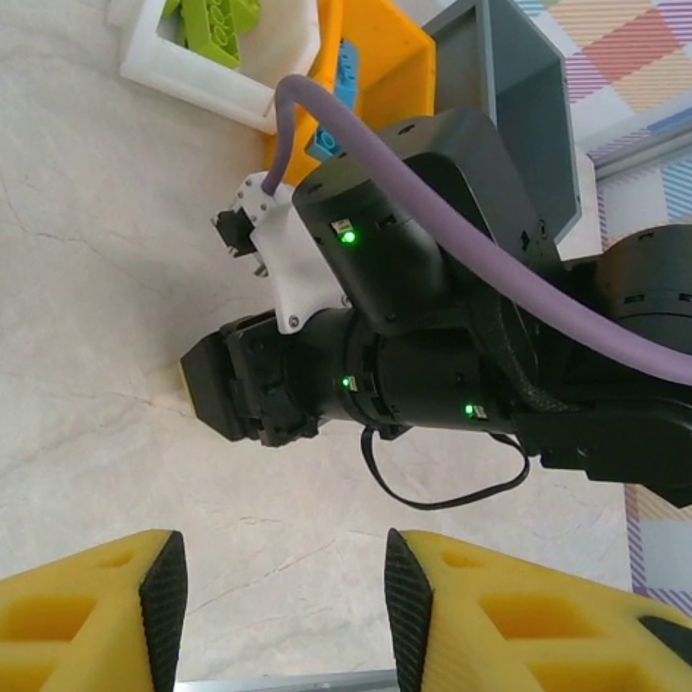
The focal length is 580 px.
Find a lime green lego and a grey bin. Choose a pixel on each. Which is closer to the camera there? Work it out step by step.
Lime green lego: pixel (197, 13), depth ≈ 38.4 cm
Grey bin: pixel (484, 25), depth ≈ 47.6 cm
Depths: 38.4 < 47.6
Answer: lime green lego
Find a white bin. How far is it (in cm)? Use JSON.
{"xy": [282, 47], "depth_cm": 40.7}
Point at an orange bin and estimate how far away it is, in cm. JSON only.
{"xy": [396, 50], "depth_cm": 49.5}
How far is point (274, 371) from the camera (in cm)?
28.3
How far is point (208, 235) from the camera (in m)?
0.40
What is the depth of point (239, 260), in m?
0.41
